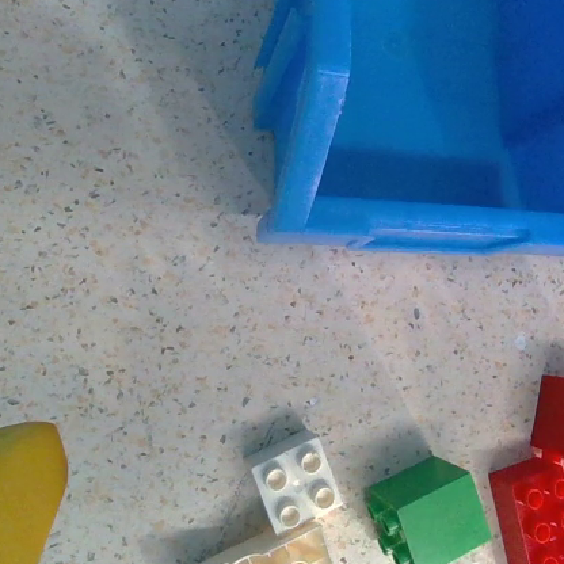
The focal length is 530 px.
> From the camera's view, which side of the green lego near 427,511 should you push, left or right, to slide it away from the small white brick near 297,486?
left
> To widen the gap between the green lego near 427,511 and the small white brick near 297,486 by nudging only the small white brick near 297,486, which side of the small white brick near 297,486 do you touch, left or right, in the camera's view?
right
